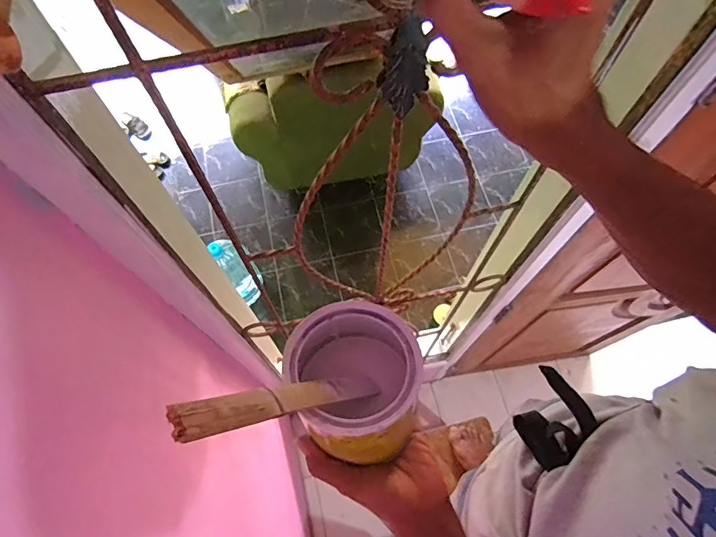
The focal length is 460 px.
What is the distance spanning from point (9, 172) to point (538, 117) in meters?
0.41

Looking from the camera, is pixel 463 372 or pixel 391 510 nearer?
pixel 391 510

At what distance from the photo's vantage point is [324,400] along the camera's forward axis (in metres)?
0.33

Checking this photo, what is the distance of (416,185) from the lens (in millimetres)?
2474

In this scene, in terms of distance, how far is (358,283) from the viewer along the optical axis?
7.663 feet

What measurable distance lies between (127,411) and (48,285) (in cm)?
19.8

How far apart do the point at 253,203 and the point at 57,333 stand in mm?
2197

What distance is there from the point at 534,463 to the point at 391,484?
15.8 centimetres

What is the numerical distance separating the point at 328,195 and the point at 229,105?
63.3cm

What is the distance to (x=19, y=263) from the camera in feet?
1.26

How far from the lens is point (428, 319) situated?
221.8 centimetres

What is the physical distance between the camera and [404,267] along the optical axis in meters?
2.41

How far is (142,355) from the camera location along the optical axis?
599 millimetres

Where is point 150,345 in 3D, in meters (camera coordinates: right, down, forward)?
(-0.291, 0.108, 0.628)

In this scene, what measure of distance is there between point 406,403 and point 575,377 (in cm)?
223.3

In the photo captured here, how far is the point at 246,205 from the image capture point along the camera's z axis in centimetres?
253.7

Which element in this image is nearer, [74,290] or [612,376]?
[74,290]

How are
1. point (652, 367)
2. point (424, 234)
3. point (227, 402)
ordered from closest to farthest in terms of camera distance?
point (227, 402), point (652, 367), point (424, 234)

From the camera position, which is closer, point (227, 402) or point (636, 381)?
point (227, 402)

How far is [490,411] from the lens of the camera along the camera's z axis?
7.034ft

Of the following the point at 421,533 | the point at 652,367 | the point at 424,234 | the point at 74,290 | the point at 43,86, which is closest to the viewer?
the point at 43,86

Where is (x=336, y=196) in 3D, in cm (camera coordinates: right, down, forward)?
(-11.0, -36.4, 231.9)

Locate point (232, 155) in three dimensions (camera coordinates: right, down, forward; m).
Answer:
(-0.749, -0.670, 2.692)
